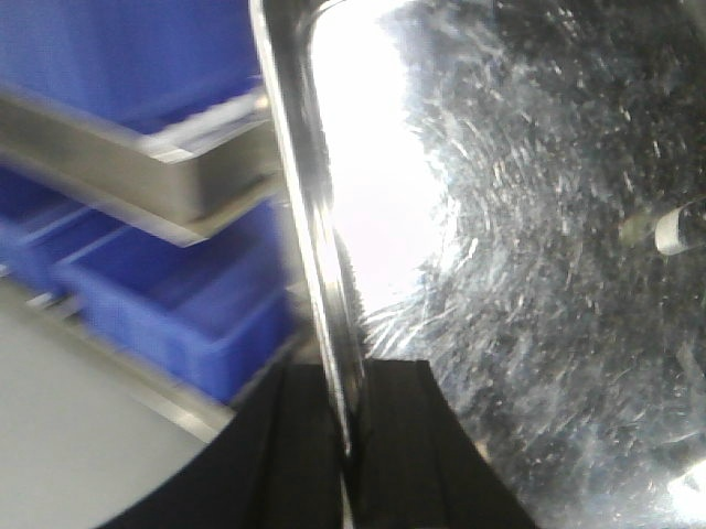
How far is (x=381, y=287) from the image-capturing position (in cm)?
15.6

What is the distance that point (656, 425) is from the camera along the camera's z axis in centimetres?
16.5

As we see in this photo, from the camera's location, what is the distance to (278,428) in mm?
85

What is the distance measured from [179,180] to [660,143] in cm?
45.7

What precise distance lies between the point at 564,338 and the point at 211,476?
0.421ft

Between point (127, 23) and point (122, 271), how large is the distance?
2.033 feet

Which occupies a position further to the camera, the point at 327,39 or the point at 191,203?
the point at 191,203

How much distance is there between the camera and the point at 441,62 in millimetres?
154

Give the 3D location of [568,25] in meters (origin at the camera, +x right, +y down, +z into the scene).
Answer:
(0.064, -0.059, 0.153)

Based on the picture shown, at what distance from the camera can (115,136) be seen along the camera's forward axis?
553 millimetres

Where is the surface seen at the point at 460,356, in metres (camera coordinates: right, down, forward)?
(0.035, 0.034, 0.160)

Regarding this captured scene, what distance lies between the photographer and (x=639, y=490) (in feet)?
0.549

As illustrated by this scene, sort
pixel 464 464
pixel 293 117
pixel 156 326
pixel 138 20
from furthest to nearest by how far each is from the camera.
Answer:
pixel 156 326 → pixel 138 20 → pixel 293 117 → pixel 464 464

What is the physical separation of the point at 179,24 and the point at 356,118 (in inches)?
19.66

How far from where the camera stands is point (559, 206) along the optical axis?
160 mm

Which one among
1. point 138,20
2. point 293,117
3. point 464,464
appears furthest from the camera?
point 138,20

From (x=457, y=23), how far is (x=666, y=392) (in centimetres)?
12.7

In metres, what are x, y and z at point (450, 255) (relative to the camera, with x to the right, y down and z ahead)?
(0.032, 0.005, 0.157)

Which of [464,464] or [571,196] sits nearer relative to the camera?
[464,464]

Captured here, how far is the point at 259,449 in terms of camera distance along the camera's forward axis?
0.078m

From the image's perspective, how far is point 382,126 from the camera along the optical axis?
0.505ft

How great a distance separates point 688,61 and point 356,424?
0.140 m

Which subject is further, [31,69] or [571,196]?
[31,69]
